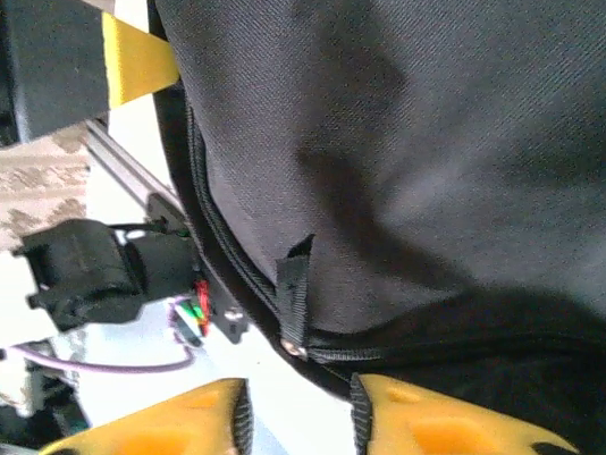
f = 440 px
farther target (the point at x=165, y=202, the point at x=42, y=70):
the point at x=165, y=202
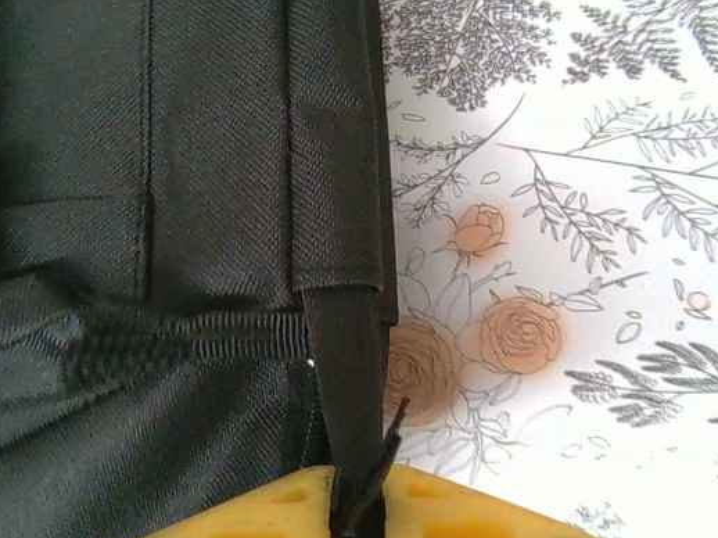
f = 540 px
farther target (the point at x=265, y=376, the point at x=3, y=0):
the point at x=3, y=0
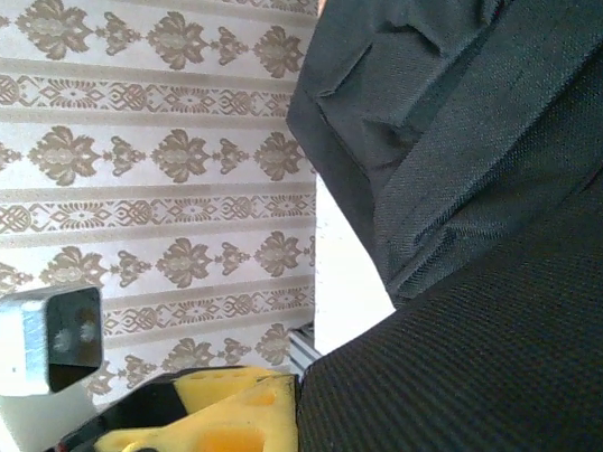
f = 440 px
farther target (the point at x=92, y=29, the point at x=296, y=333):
the point at x=296, y=333
